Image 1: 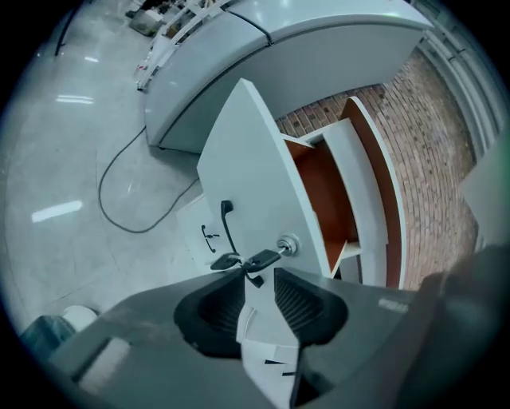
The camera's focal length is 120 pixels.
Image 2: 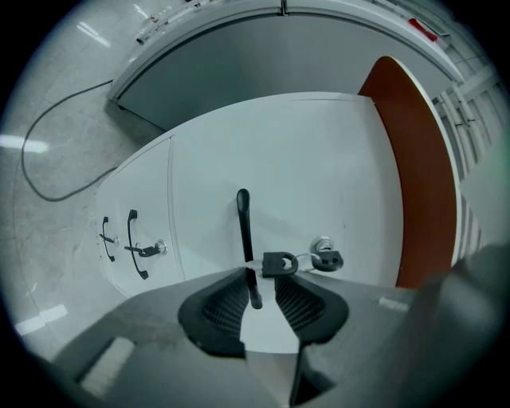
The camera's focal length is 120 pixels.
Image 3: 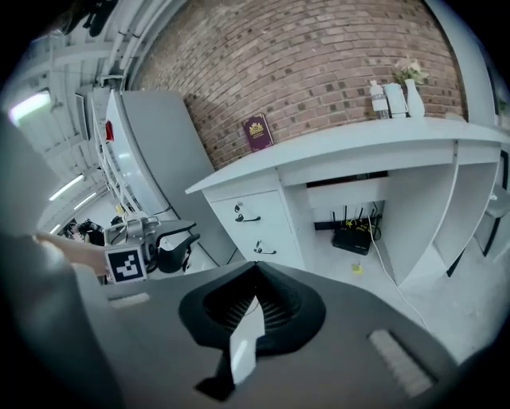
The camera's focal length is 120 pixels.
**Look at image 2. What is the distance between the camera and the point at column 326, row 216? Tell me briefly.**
I'd estimate 95 millimeters.

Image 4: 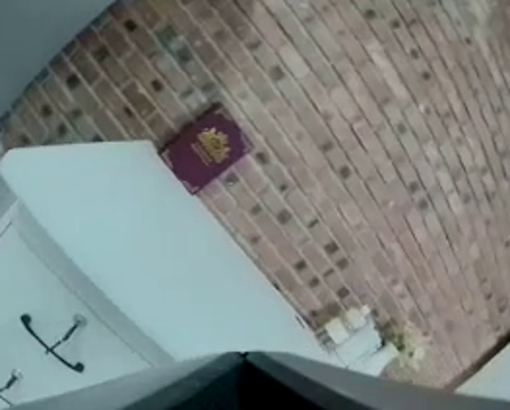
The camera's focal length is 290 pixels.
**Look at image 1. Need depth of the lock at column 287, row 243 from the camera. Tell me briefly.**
Roughly 103 millimeters.

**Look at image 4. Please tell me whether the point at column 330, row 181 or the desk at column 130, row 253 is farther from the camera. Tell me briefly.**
The farther one is the point at column 330, row 181.

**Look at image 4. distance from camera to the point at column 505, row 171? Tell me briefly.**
Close to 959 millimeters.

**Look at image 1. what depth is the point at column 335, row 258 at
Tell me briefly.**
Close to 240 millimeters.

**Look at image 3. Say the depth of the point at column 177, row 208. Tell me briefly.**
668 millimeters.

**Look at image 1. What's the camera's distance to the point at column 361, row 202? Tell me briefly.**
228 millimeters, roughly.

